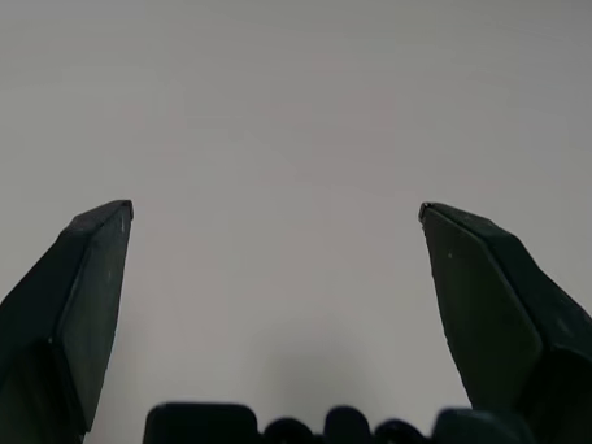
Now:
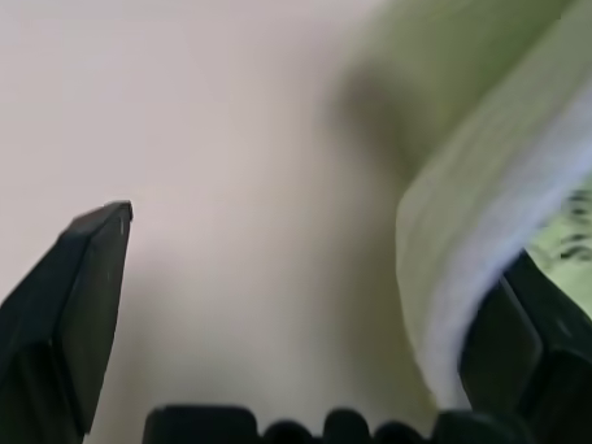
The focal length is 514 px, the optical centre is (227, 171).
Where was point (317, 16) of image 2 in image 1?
[357, 54]
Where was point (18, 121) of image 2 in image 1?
[181, 107]
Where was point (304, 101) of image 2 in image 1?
[376, 99]
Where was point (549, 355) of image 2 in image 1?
on the gripper
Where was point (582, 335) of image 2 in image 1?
on the gripper
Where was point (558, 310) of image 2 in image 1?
on the gripper
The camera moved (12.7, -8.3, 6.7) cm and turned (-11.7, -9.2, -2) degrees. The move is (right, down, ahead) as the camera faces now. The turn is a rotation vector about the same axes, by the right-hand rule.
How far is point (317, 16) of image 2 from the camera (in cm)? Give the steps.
Match in image 1: (357, 54)
Lens distortion: small
With the camera's turn undone = (357, 54) rotated by (11.7, 9.2, 2) degrees = (470, -68)
Shift in x = 470 - 317 = 153 px
Pixels from centre = 470 - 227 = 243 px
Depth = (focal length × move right - pixels from centre × move ahead) / shift = (514 × 12.7 - 243 × 6.7) / 153 = (6527.8 - 1628.1) / 153 = 4899.7 / 153 = 32.0 cm
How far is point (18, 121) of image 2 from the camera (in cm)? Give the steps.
Match in image 1: (181, 107)
Lens distortion: small
With the camera's turn undone = (181, 107) rotated by (11.7, 9.2, 2) degrees = (268, -4)
Shift in x = 268 - 18 = 250 px
Pixels from centre = 268 - 227 = 41 px
Depth = (focal length × move right - pixels from centre × move ahead) / shift = (514 × 12.7 - 41 × 6.7) / 250 = (6527.8 - 274.7) / 250 = 6253.1 / 250 = 25.0 cm
